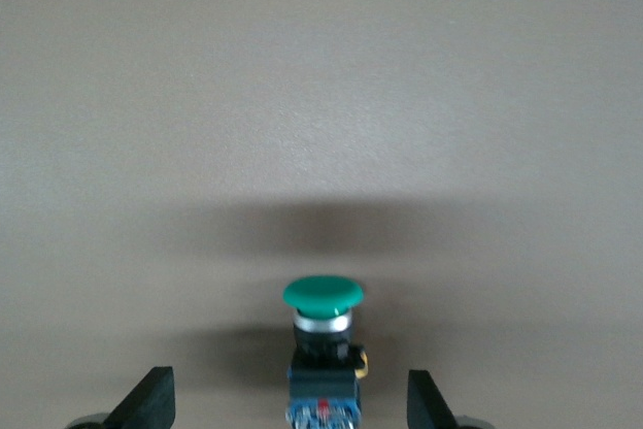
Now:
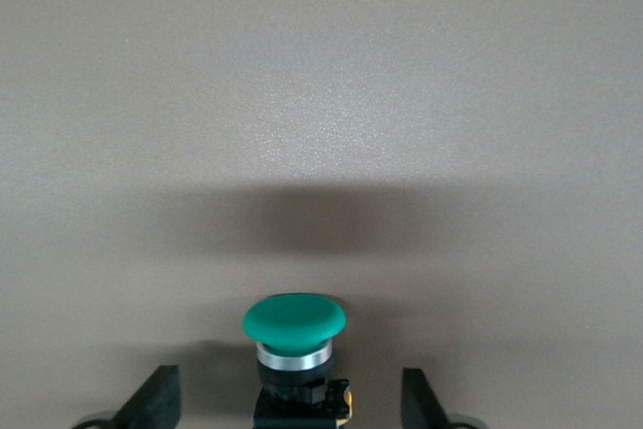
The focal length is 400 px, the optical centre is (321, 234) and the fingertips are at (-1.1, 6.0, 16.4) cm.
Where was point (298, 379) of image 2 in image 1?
[326, 339]
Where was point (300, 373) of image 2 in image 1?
[328, 335]
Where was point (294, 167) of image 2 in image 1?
[322, 175]
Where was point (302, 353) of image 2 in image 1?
[329, 317]
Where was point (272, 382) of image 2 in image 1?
[306, 341]
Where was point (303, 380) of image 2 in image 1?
[330, 339]
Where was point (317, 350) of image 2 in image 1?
[342, 315]
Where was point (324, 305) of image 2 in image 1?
[346, 283]
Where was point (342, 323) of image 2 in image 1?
[361, 297]
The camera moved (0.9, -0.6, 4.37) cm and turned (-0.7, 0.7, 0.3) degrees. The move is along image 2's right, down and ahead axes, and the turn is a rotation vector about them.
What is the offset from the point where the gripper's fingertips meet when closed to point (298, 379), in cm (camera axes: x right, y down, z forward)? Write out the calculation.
In image 1: (326, 339)
Lens distortion: small
Corrected for the turn = (326, 339) rotated by (0.7, -0.7, -0.3) degrees = (322, 334)
Parallax in y = 334 − 379 = -45 px
Pixels from centre = 334 − 234 = 100 px
Depth = (focal length × move down − pixels from centre × move ahead) ÷ parallax = (400 × (-0.6) − 100 × 4.37) ÷ (-45) = (-240 − 437) ÷ (-45) = -677 ÷ (-45) = 15.0 cm
Right of the camera = (x − centre x) × depth ÷ focal length = (298 − 321) × 15.0 ÷ 400 = -0.9 cm
Down from the camera = (y − centre y) × depth ÷ focal length = (379 − 234) × 15.0 ÷ 400 = 5.4 cm
Offset = (right, down, depth) − fingertips = (-0.9, 5.4, 15.0) − (-1.1, 6.0, 16.4) = (0.2, -0.6, -1.4) cm
Between the fingers? yes
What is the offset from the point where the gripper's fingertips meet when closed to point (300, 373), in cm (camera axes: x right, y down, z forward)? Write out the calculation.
In image 1: (328, 335)
Lens distortion: small
Corrected for the turn = (328, 335) rotated by (0.7, -0.7, -0.3) degrees = (324, 330)
Parallax in y = 330 − 373 = -43 px
Pixels from centre = 330 − 234 = 96 px
Depth = (focal length × move down − pixels from centre × move ahead) ÷ parallax = (400 × (-0.6) − 96 × 4.37) ÷ (-43) = (-240 − 419.52) ÷ (-43) = -659.52 ÷ (-43) = 15.3 cm
Right of the camera = (x − centre x) × depth ÷ focal length = (300 − 321) × 15.3 ÷ 400 = -0.8 cm
Down from the camera = (y − centre y) × depth ÷ focal length = (373 − 234) × 15.3 ÷ 400 = 5.3 cm
Offset = (right, down, depth) − fingertips = (-0.8, 5.3, 15.3) − (-1.1, 6.0, 16.4) = (0.3, -0.7, -1.1) cm
Between the fingers? yes
